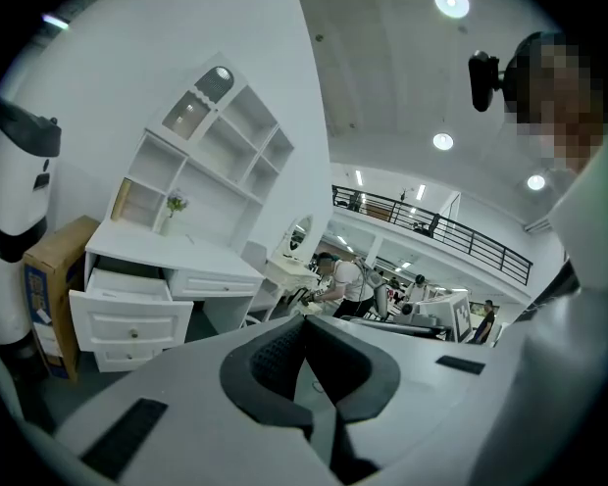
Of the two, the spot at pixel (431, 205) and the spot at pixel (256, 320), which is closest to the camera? The spot at pixel (256, 320)
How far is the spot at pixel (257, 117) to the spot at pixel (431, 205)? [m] 6.34 m
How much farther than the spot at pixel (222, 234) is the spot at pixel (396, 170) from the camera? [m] 2.93 m
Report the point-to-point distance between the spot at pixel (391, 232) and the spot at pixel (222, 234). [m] 4.38 m
